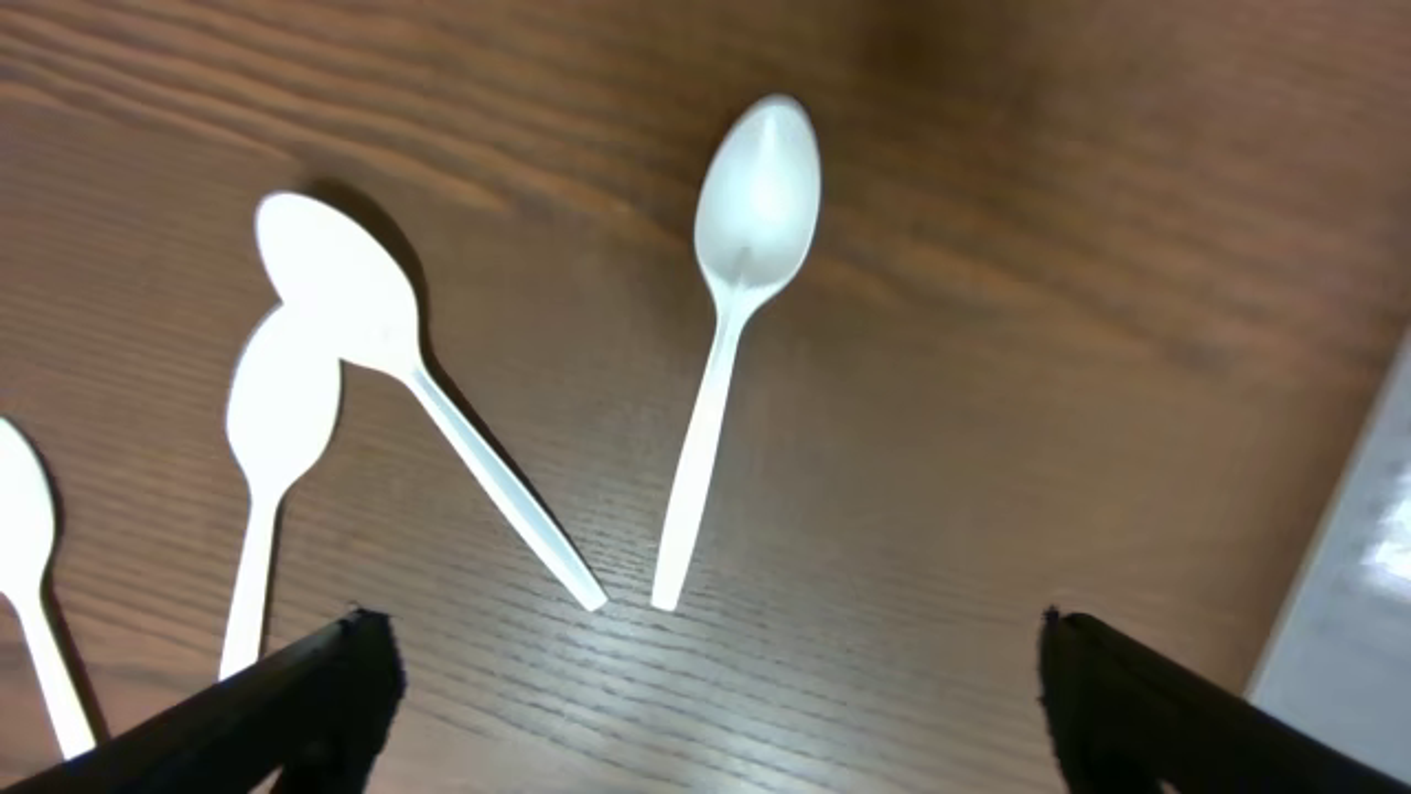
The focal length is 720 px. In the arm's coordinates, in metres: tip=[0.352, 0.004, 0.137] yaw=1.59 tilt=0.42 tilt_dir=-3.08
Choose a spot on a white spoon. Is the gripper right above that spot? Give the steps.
White spoon: pixel (27, 503)
Going straight down, the gripper lands at: (715, 482)
Gap right in the image ≈ -0.242 m
Gap up in the image ≈ -0.012 m
Image right, in the arm's axes = (cos(yaw), sin(yaw)) = (cos(1.59), sin(1.59)) = (-0.019, 1.000)
Image up, in the arm's axes = (-sin(yaw), cos(yaw)) = (-1.000, -0.019)
Move = gap right · image right + gap up · image up = -0.242 · (-0.019, 1.000) + (-0.012) · (-1.000, -0.019) = (0.017, -0.242) m
New position = tip + move = (0.352, 0.004) + (0.017, -0.242) = (0.369, -0.238) m
Distance to move = √(0.017² + (-0.242)²) = 0.243 m
Lined up (within 0.02 m)? 0.243 ≥ 0.02, so no
